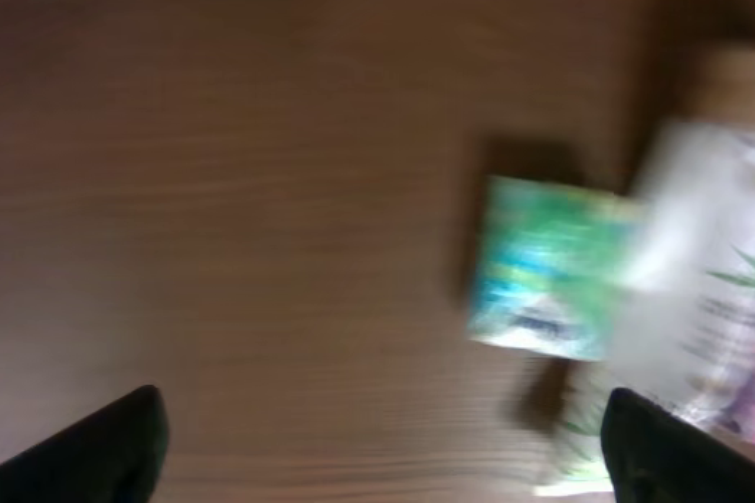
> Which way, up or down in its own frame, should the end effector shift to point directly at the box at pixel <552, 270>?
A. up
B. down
B
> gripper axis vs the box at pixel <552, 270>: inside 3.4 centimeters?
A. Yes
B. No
B
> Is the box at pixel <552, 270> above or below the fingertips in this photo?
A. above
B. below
A
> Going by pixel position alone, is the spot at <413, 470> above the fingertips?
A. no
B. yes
A
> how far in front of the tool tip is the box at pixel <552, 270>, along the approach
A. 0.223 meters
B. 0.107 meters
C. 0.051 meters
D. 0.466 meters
B
